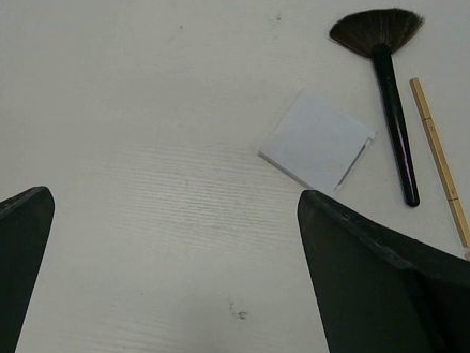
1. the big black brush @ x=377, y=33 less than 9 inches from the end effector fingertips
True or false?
false
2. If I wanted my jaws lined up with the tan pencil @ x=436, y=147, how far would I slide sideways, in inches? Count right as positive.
8.6
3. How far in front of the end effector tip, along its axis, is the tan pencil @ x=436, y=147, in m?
0.149
